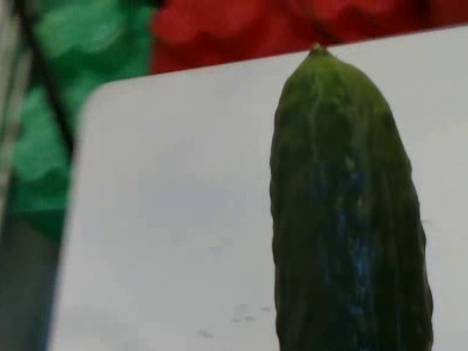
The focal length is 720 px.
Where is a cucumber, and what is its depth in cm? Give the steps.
Location: (352, 291)
Edges: (275, 287), (426, 280)
Apparent size = sqrt((426 - 275)**2 + (287 - 280)**2) = 151 px
True size ~ 3.0 cm
Depth = focal length * true size / apparent size = 720 * 3.0 / 151 = 14.3 cm
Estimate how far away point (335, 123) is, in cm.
14.1
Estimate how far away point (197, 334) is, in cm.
56.3
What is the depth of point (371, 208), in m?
0.14
